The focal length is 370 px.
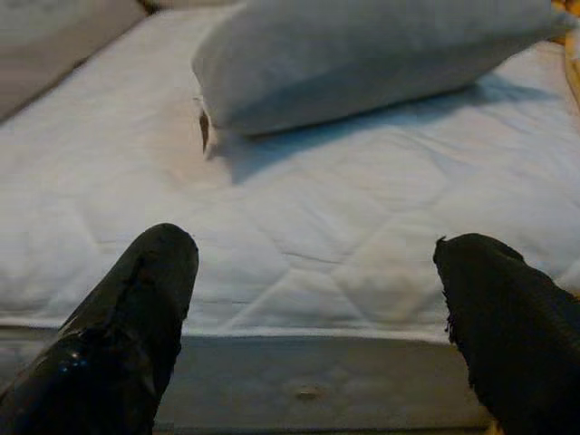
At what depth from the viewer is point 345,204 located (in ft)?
1.16

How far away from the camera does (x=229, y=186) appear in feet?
1.28

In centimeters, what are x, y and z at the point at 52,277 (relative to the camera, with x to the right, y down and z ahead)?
(-23.0, 6.0, 35.2)

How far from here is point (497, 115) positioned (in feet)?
1.39

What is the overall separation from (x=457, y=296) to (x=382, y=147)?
33.4 centimetres

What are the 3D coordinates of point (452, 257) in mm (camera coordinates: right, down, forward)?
(43, 11, 97)

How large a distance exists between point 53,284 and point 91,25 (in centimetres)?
78.0

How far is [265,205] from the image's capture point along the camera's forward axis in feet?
1.20

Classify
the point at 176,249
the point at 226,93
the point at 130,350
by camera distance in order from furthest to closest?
the point at 226,93 > the point at 176,249 > the point at 130,350

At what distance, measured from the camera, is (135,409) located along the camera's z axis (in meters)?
0.06

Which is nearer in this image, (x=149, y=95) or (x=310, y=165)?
(x=310, y=165)

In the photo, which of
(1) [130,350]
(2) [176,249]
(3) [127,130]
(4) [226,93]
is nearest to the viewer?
(1) [130,350]

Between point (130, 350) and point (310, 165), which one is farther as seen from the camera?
point (310, 165)

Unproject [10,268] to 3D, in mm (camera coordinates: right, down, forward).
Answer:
(-276, 52, 360)

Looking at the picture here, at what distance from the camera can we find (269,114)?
36.7 centimetres

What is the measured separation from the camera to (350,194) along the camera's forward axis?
14.24 inches

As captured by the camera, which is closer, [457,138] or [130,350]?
[130,350]

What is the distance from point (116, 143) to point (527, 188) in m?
0.48

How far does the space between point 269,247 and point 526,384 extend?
0.28 meters

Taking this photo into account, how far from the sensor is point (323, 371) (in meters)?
0.35

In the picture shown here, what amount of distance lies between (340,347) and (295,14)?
31.8 centimetres

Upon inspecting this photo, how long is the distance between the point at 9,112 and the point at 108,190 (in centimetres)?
37.6

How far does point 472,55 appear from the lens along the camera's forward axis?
39.2 centimetres
